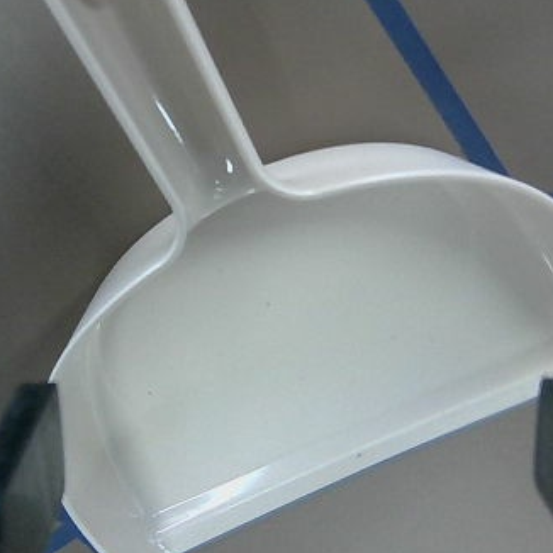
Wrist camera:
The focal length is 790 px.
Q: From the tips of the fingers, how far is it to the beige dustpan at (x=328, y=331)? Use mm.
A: roughly 174 mm
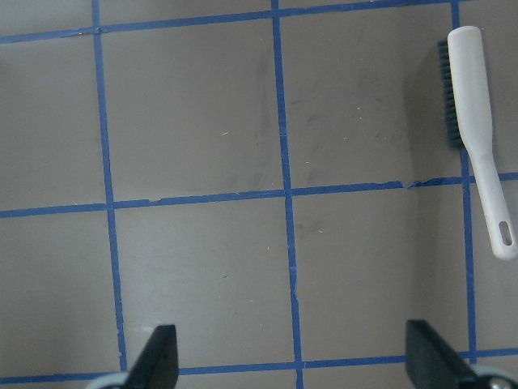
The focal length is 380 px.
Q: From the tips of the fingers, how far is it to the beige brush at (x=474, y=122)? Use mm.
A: roughly 400 mm
